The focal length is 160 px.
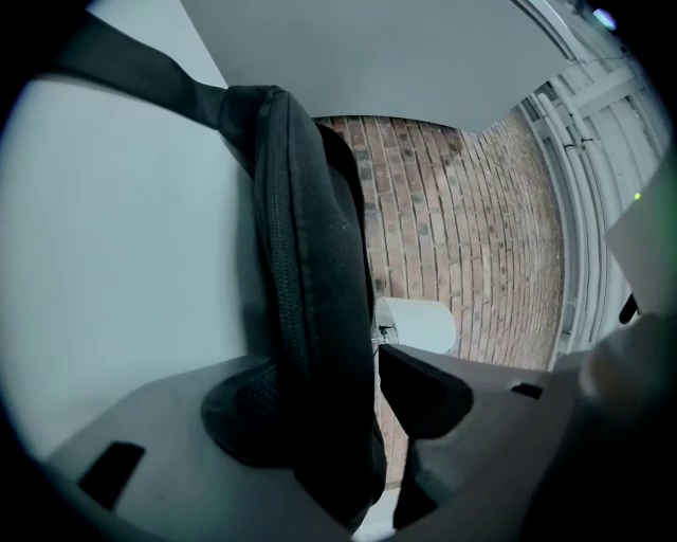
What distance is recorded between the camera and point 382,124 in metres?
0.47

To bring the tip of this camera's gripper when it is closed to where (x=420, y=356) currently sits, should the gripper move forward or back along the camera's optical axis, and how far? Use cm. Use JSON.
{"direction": "back", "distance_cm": 4.7}

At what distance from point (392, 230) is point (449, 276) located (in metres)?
0.27

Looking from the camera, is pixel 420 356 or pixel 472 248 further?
pixel 472 248

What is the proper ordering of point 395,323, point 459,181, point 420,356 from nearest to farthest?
point 420,356, point 395,323, point 459,181

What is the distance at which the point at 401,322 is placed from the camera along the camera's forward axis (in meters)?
0.31

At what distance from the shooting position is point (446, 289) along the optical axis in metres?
0.51

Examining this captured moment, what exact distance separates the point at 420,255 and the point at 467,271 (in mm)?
218

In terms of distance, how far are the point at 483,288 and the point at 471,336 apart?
0.20 meters

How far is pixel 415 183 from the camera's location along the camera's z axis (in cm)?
48.9

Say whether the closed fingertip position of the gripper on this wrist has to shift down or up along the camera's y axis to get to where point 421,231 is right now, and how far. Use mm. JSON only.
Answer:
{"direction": "up", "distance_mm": 180}

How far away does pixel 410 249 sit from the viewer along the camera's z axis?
0.50 metres

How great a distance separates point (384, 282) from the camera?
1.644ft

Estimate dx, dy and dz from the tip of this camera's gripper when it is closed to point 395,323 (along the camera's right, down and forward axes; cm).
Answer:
(10.6, 5.9, 19.9)

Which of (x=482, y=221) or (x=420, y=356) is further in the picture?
(x=482, y=221)

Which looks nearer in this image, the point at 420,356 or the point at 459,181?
the point at 420,356

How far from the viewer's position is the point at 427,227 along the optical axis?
0.50m

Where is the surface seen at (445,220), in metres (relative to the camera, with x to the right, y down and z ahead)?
(0.381, -0.173, 0.500)

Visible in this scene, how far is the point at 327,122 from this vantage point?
466mm

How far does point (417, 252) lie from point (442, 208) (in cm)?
19.9

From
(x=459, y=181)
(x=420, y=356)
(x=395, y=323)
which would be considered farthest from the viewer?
(x=459, y=181)

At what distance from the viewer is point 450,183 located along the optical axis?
49.4cm

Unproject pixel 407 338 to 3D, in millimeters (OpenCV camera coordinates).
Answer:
(139, 142, 296)

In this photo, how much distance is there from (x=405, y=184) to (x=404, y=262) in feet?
0.88

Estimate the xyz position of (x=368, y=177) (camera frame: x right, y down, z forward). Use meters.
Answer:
(0.096, -0.303, 0.483)

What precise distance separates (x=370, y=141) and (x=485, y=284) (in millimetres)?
710

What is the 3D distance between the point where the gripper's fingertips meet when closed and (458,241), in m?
0.60
